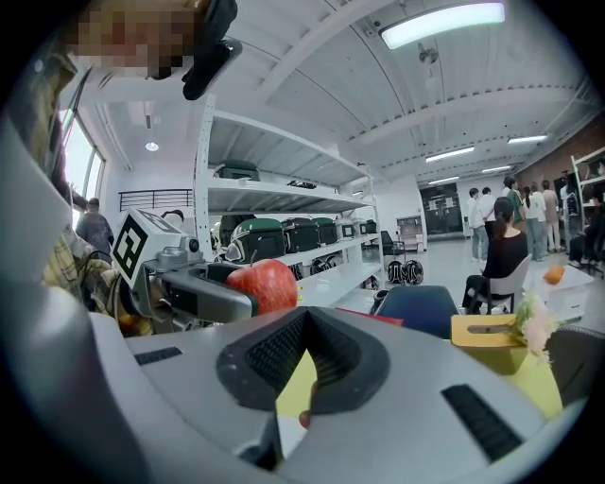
I'd like the distance from the camera to the apple seen at (262, 287). Measure in metres.
Answer: 0.12
I'd like the distance from the camera to the spot at (384, 140). Measure in metres.
Answer: 2.48
I'd like the distance from the camera to the spot at (389, 245). Measure in metres.
Answer: 3.28
I'd like the distance from the camera to the spot at (358, 272). Measure in metres.
Answer: 1.66
I'd like the distance from the camera to the spot at (352, 272). Measure in metres.
Answer: 1.72
I'd like the distance from the camera to the spot at (307, 133). Measure in metres.
Answer: 2.20
Find the distance between the spot at (430, 167) and the camera. Measure in metres.
Answer: 3.72
How much is the distance from the spot at (389, 245) to the spot at (307, 133)? Measure in metres.
Answer: 3.09
